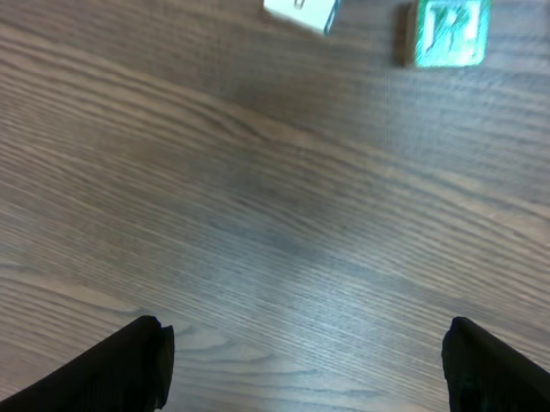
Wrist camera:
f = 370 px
Operator: Quick one: depth of pixel (542, 47)?
Robot: 17.6 cm.
Operator: Estimate how far from the lens pixel (236, 141) is.
Robot: 22.1 cm.
Operator: Compute the depth of pixel (526, 229) in camera coordinates.
Robot: 20.6 cm.
Operator: Looking at this photo, what's the depth of pixel (206, 56)?
Robot: 20.8 cm.
Operator: Compare pixel (289, 61) with pixel (248, 267): which one is closer to the camera?
Robot: Pixel (289, 61).
Operator: Checking: how far is pixel (289, 61) from pixel (206, 56)?
Robot: 4.6 cm.
Operator: From the camera's point of view, is pixel (479, 260) more than 12 cm away? True or false?
Robot: True.
